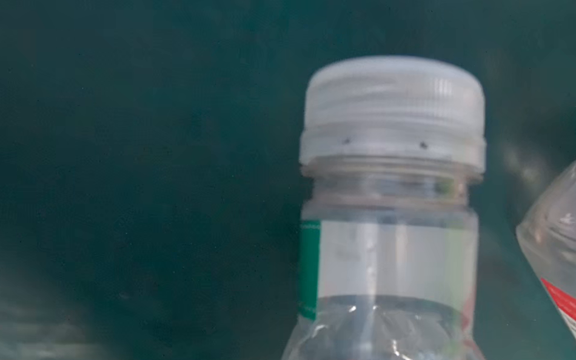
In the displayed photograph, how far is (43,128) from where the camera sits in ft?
0.328

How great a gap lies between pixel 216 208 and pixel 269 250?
17 mm

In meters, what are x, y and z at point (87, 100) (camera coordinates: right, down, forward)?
(-0.041, -0.015, 0.100)

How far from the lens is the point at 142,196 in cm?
10.5

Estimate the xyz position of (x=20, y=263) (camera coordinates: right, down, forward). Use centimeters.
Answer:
(-5.7, 1.8, 10.3)

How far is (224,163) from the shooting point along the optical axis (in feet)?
0.350

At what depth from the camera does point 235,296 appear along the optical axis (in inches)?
4.43

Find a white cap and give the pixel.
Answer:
(393,114)

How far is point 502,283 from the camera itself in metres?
0.128

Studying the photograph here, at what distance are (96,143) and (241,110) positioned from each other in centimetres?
3.2

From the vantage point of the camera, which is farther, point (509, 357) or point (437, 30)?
point (509, 357)

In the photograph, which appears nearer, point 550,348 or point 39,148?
point 39,148

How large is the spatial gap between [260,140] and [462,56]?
2.46 inches

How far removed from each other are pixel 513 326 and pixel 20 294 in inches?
5.70

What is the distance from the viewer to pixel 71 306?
0.349ft

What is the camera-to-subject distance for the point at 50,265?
104mm

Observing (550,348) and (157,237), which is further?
(550,348)

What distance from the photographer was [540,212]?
0.115m
